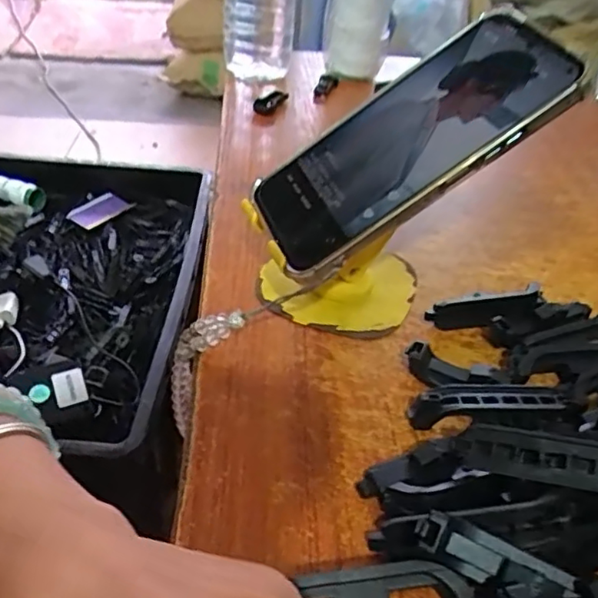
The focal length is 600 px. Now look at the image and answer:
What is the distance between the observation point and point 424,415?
28.4 centimetres

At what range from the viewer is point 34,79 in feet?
6.840

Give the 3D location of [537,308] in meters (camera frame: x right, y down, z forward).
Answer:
(0.136, 0.006, 0.345)

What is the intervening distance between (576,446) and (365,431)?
0.300ft

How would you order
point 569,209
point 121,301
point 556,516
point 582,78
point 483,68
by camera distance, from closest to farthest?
point 556,516
point 582,78
point 483,68
point 569,209
point 121,301

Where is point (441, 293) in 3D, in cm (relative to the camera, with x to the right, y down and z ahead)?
(8.8, -0.4, 37.3)

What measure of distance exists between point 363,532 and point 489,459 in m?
0.059

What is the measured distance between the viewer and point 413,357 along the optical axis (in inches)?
12.15

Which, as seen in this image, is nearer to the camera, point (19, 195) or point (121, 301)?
point (121, 301)

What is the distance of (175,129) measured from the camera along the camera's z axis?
1.734 metres

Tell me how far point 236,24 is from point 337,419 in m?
0.432

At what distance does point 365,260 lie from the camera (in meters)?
0.347

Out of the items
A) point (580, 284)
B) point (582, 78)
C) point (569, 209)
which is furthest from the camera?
point (569, 209)

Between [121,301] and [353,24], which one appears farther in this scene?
[121,301]

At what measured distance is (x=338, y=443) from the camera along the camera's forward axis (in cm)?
27.7

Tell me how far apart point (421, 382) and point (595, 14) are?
98.5 cm

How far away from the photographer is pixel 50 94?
202.3 centimetres

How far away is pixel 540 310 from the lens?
345 mm

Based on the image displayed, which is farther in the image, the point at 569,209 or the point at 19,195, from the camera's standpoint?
the point at 19,195

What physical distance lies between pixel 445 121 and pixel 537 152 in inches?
11.28

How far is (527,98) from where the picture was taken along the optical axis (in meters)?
0.288

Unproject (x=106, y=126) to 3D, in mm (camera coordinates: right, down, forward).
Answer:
(-569, -509, 1765)

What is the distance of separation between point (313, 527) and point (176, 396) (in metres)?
0.122
